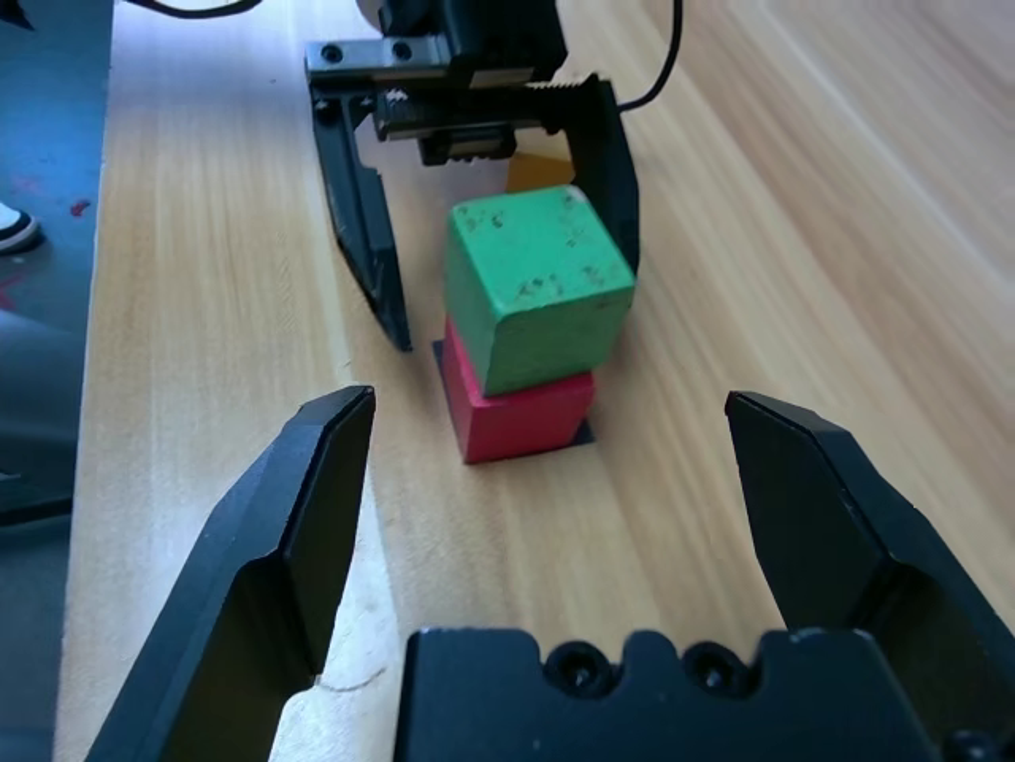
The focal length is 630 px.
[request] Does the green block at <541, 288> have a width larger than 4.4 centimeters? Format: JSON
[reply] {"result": true}
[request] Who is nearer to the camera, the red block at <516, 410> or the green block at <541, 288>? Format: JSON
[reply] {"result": "green block"}
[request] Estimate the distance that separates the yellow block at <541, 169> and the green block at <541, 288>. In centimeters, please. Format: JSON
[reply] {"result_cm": 12}
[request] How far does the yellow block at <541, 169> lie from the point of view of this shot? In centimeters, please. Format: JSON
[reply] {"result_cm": 26}
